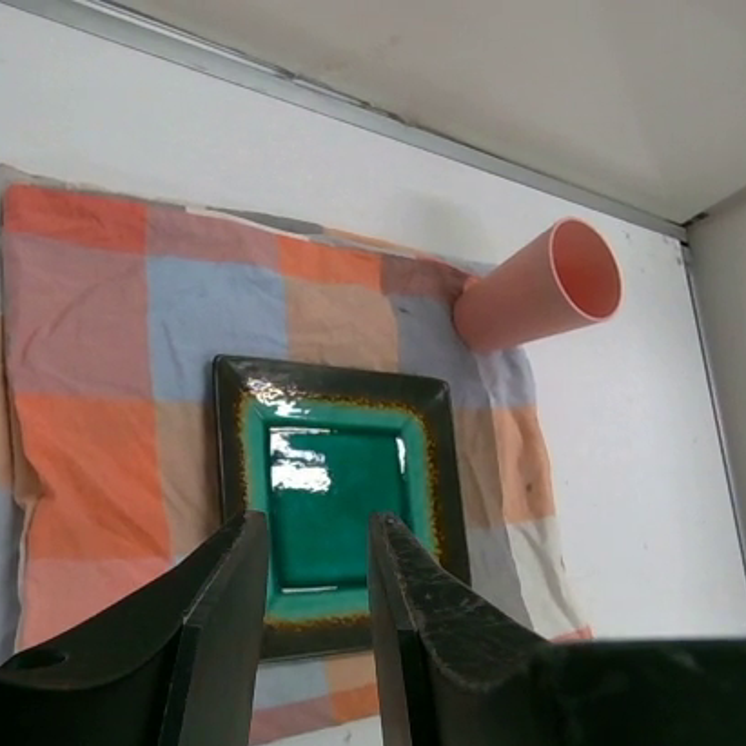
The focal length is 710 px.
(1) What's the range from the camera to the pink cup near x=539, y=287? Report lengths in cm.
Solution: 54.7 centimeters
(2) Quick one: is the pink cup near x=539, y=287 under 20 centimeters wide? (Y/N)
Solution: Y
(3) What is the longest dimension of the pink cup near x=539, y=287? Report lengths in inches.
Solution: 5.4 inches
